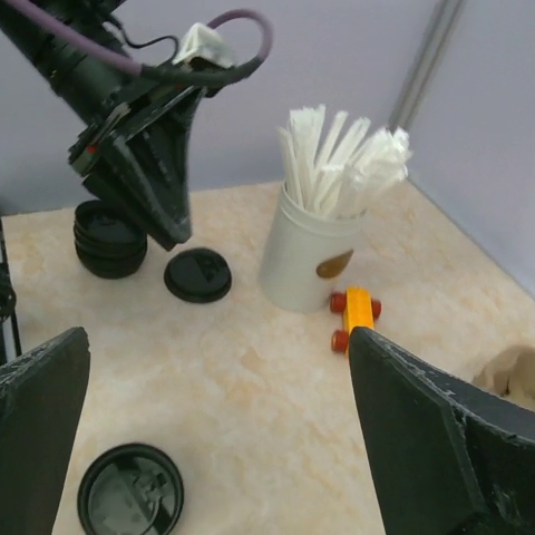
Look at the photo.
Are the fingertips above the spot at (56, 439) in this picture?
Yes.
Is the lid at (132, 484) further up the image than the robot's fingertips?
No.
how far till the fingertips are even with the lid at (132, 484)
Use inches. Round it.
That'd be 2 inches.
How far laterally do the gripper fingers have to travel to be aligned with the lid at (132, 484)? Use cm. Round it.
9 centimetres left, roughly.
